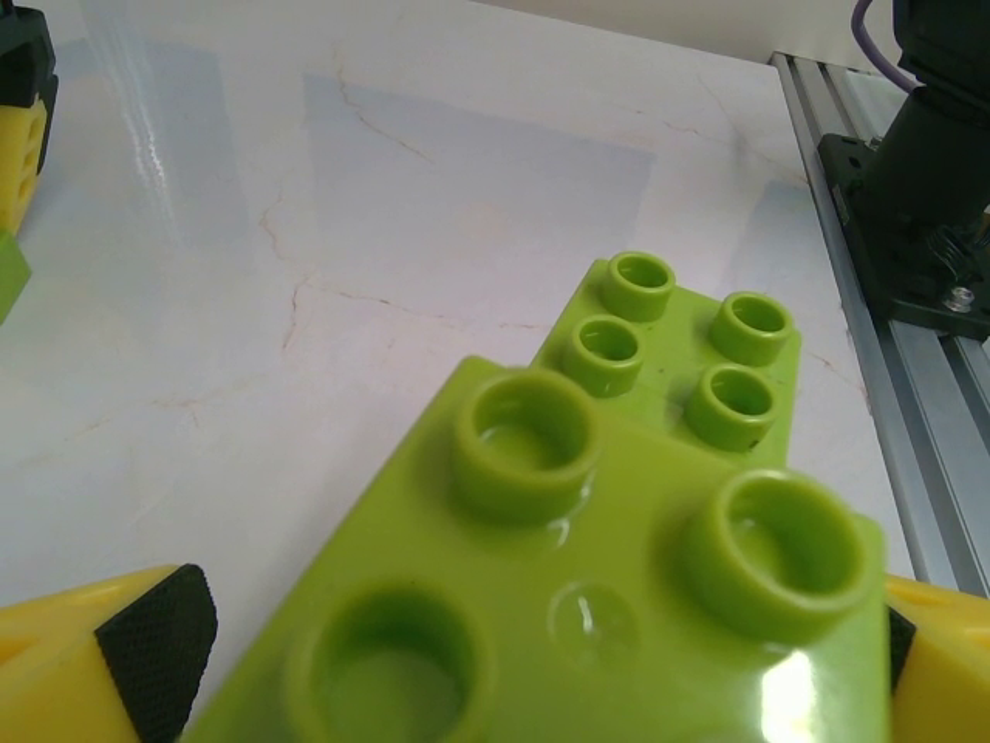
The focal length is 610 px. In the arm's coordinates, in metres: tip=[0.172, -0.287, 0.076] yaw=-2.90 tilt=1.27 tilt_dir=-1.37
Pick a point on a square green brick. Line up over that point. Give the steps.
Square green brick: at (16, 271)
Where the gripper would land: (506, 597)
Error right in the image ≈ -0.172 m
Error up in the image ≈ 0.139 m
Image right, in the arm's axes = (cos(yaw), sin(yaw)) = (cos(-2.90), sin(-2.90)) = (-0.971, -0.239)
Image up, in the arm's axes = (-sin(yaw), cos(yaw)) = (0.239, -0.971)
Move = error right × image right + error up × image up = -0.172 × (-0.971, -0.239) + 0.139 × (0.239, -0.971) = (0.200, -0.094) m
Target = tip + move = (0.172, -0.287) + (0.200, -0.094) = (0.372, -0.381) m
Distance to move = √(0.200² + (-0.094)²) = 0.221 m
Lined up to begin with (within 0.02 m)? 0.221 ≥ 0.02, so no
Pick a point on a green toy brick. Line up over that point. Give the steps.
Green toy brick: at (551, 571)
Where the gripper would land: (506, 597)
Error right in the image ≈ -0.001 m
Error up in the image ≈ -0.015 m (measured parallel to the ground, though from here the point appears above the landing spot)
Image right, in the arm's axes = (cos(yaw), sin(yaw)) = (cos(-2.90), sin(-2.90)) = (-0.971, -0.239)
Image up, in the arm's axes = (-sin(yaw), cos(yaw)) = (0.239, -0.971)
Move = error right × image right + error up × image up = -0.001 × (-0.971, -0.239) + (-0.015) × (0.239, -0.971) = (-0.003, 0.015) m
Target = tip + move = (0.172, -0.287) + (-0.003, 0.015) = (0.169, -0.272) m
Distance to move = √((-0.003)² + 0.015²) = 0.015 m
Lined up to begin with (within 0.02 m)? 0.015 < 0.02, so yes
